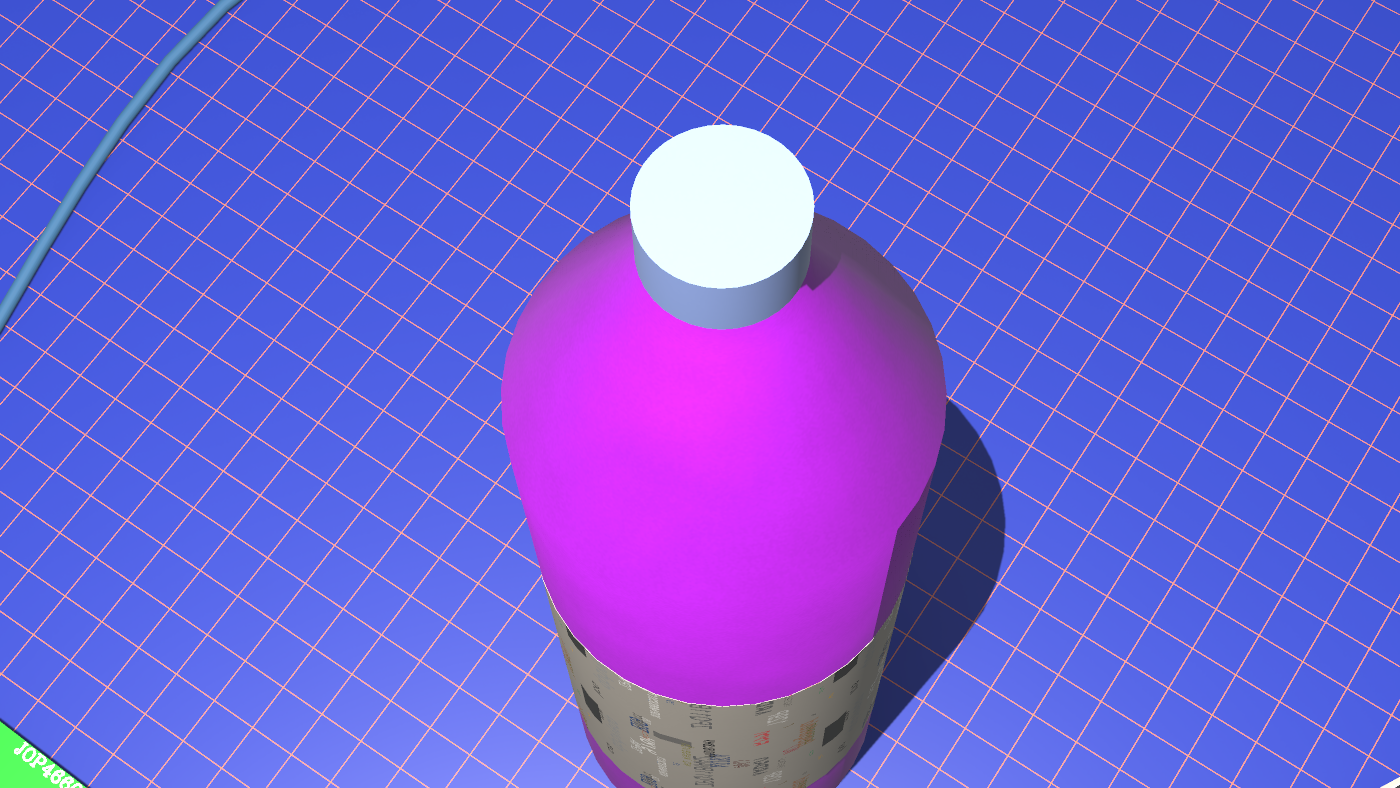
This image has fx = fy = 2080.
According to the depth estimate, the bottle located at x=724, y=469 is 37.2 centimetres from the camera.
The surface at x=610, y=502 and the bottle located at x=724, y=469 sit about 2.6 centimetres from each other.
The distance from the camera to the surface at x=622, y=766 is 56.9 centimetres.
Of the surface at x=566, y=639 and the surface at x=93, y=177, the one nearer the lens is the surface at x=566, y=639.
